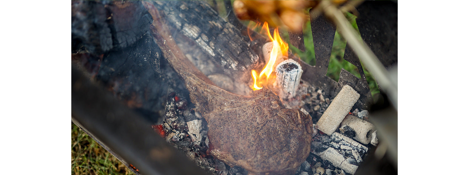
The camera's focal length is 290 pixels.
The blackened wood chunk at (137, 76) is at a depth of 51.0 cm.
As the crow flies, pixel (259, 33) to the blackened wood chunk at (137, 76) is 25.9 cm.
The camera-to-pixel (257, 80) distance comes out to 57.0 cm.
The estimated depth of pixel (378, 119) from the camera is 52.0 cm.
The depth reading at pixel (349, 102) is 55.1 cm.
